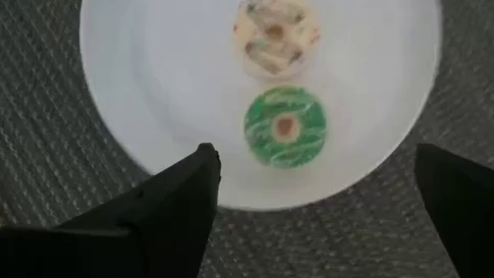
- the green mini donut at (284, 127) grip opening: 1.7in
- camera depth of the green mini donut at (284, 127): 7.0in
